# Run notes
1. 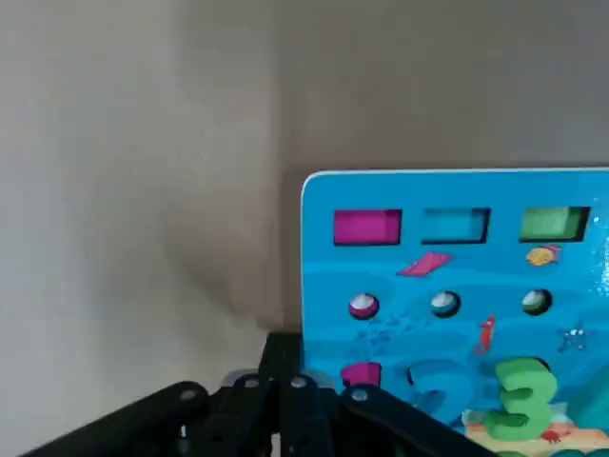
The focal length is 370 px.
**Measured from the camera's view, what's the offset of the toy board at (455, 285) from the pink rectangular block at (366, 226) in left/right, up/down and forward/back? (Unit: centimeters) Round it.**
right 4 centimetres, down 2 centimetres and forward 1 centimetre

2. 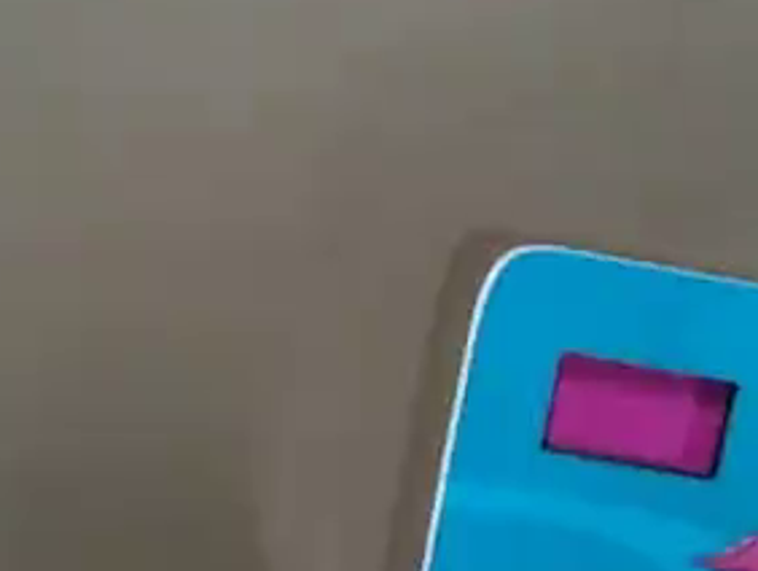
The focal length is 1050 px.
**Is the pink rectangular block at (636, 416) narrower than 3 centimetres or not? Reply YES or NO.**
YES

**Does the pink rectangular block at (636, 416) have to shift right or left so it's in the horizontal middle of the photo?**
left

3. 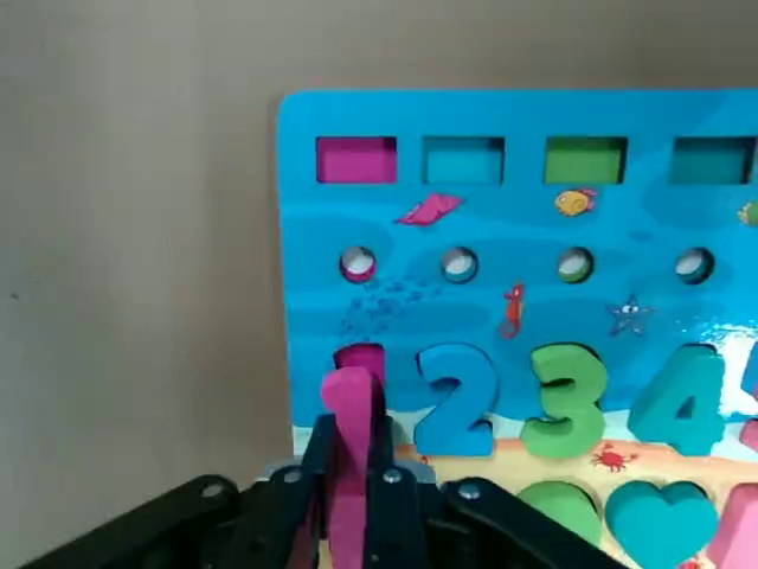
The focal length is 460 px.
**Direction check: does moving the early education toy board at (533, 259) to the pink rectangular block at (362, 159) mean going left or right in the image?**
left

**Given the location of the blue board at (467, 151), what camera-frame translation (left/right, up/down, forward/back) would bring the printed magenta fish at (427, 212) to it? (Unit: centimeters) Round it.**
right 1 centimetre, up 2 centimetres and back 0 centimetres

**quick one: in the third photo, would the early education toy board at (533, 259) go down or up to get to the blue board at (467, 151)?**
up

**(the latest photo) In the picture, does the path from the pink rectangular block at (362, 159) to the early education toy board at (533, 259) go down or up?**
down

